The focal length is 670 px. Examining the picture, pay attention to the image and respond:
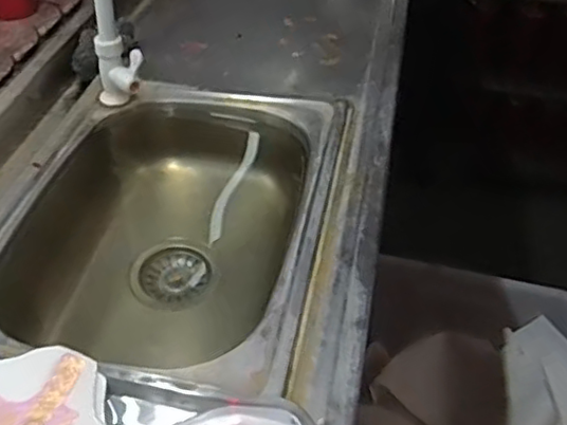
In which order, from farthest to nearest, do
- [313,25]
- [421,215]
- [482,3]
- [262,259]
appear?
[421,215] > [482,3] > [313,25] > [262,259]

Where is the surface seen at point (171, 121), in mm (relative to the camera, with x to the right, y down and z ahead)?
(-142, -117, 849)

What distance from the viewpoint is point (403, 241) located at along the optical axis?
6.236ft

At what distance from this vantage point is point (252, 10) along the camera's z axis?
114.7 cm

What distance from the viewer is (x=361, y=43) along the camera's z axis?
1015 mm

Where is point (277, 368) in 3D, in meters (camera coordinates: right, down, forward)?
(-0.005, 0.129, 0.558)

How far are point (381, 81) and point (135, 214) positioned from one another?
36.9 cm

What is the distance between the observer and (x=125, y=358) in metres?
0.74

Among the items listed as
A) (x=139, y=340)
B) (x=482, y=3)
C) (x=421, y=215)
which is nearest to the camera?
(x=139, y=340)

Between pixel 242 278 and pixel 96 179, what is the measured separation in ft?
0.73

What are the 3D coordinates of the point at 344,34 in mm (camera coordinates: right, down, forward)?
(94, -276, 1049)

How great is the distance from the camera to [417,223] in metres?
1.89

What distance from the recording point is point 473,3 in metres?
1.57

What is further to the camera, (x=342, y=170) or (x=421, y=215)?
(x=421, y=215)

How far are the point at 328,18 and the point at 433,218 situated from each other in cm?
91.6

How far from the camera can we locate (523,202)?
5.859 ft

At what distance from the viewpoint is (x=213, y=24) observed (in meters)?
1.12

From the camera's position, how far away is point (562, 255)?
1.80 m

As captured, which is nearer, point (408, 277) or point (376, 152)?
point (376, 152)

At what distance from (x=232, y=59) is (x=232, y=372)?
0.54 meters

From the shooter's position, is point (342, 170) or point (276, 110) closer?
point (342, 170)

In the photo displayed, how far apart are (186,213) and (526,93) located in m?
1.12

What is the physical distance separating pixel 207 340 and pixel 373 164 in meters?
0.28
